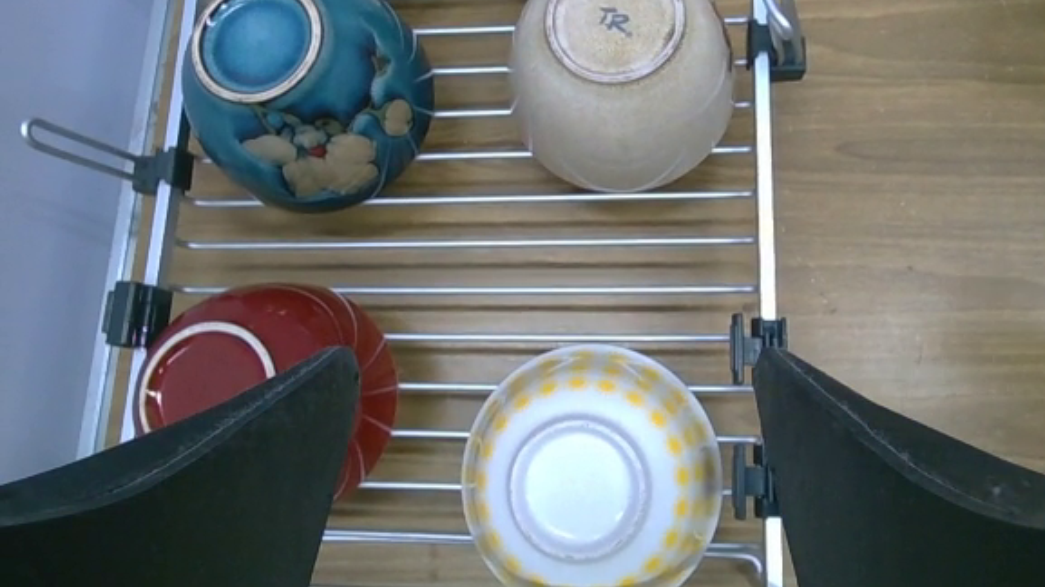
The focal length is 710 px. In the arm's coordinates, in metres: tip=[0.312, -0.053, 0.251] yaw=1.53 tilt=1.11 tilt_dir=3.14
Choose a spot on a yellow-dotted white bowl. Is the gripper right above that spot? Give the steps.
Yellow-dotted white bowl: at (593, 484)
Spot straight below the gripper: (593, 403)
Gap right in the picture ≈ 0.000 m
Gap up in the picture ≈ -0.031 m
Picture right, in the arm's axes = (cos(yaw), sin(yaw)) = (cos(1.53), sin(1.53)) = (0.041, 0.999)
Picture up, in the arm's axes = (-sin(yaw), cos(yaw)) = (-0.999, 0.041)
Move = gap right × picture right + gap up × picture up = 0.000 × (0.041, 0.999) + (-0.031) × (-0.999, 0.041) = (0.031, -0.001) m
New position = tip + move = (0.312, -0.053) + (0.031, -0.001) = (0.343, -0.054) m
Length of the move = √(0.031² + (-0.001)²) = 0.031 m
Lined up (within 0.02 m)? 0.031 ≥ 0.02, so no
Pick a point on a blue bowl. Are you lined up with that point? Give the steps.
Blue bowl: at (308, 86)
Spot straight below the gripper: (593, 403)
Gap right in the picture ≈ -0.125 m
Gap up in the picture ≈ 0.137 m
Picture right, in the arm's axes = (cos(yaw), sin(yaw)) = (cos(1.53), sin(1.53)) = (0.041, 0.999)
Picture up, in the arm's axes = (-sin(yaw), cos(yaw)) = (-0.999, 0.041)
Move = gap right × picture right + gap up × picture up = -0.125 × (0.041, 0.999) + 0.137 × (-0.999, 0.041) = (-0.142, -0.119) m
New position = tip + move = (0.312, -0.053) + (-0.142, -0.119) = (0.170, -0.172) m
Length of the move = √((-0.142)² + (-0.119)²) = 0.185 m
Lined up (within 0.02 m)? 0.185 ≥ 0.02, so no
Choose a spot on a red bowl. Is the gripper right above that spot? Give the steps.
Red bowl: at (247, 332)
Spot straight below the gripper: (593, 403)
Gap right in the picture ≈ -0.143 m
Gap up in the picture ≈ 0.029 m
Picture right, in the arm's axes = (cos(yaw), sin(yaw)) = (cos(1.53), sin(1.53)) = (0.041, 0.999)
Picture up, in the arm's axes = (-sin(yaw), cos(yaw)) = (-0.999, 0.041)
Move = gap right × picture right + gap up × picture up = -0.143 × (0.041, 0.999) + 0.029 × (-0.999, 0.041) = (-0.035, -0.142) m
New position = tip + move = (0.312, -0.053) + (-0.035, -0.142) = (0.277, -0.195) m
Length of the move = √((-0.035)² + (-0.142)²) = 0.146 m
Lined up (within 0.02 m)? 0.146 ≥ 0.02, so no
